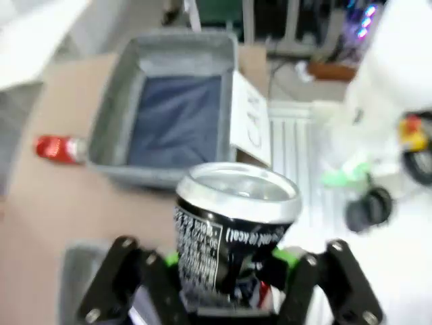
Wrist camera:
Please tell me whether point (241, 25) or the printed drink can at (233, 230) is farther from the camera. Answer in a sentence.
The more distant is point (241, 25).
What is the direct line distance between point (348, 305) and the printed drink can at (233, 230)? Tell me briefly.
Looks like 2.2 in.
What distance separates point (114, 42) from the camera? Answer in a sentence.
The camera is 72.2 in from point (114, 42).
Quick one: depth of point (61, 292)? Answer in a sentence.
It's roughly 10.0 in from the lens.
